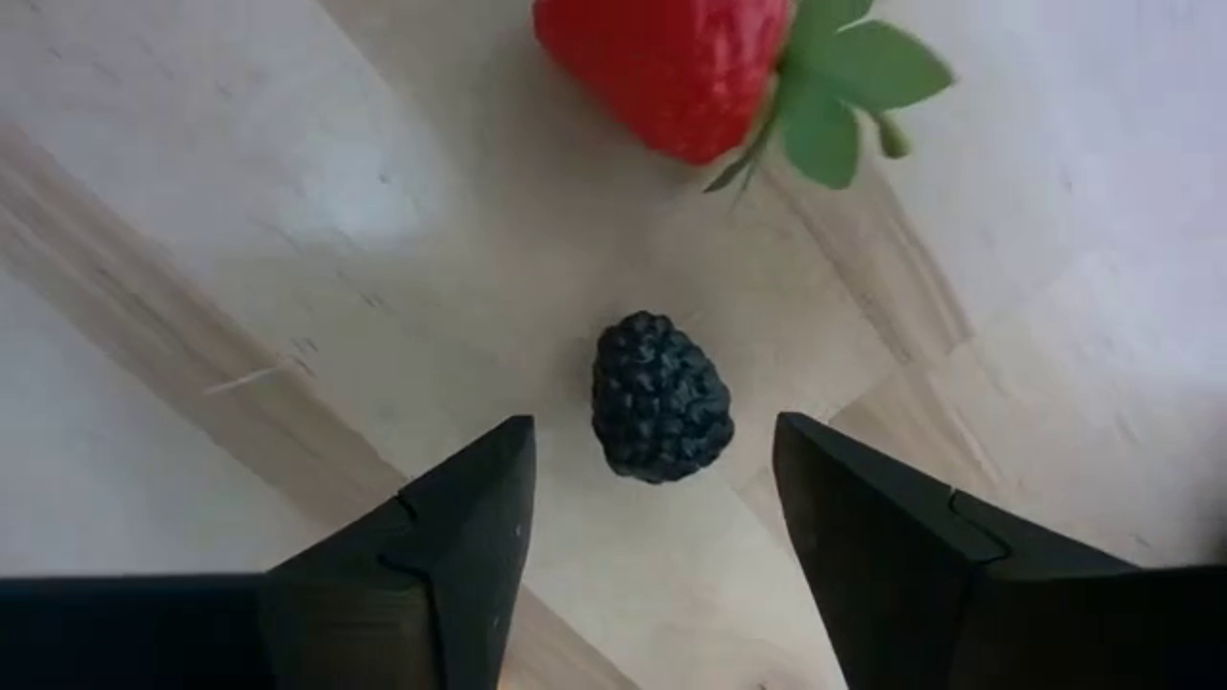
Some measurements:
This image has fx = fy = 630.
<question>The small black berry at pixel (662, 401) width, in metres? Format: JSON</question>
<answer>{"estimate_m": 0.021}</answer>
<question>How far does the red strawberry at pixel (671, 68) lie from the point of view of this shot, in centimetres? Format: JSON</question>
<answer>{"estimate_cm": 7.5}</answer>
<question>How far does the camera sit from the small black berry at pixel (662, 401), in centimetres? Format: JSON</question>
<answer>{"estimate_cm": 9.7}</answer>
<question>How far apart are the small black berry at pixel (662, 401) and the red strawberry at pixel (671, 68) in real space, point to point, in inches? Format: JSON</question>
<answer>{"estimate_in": 1.9}</answer>
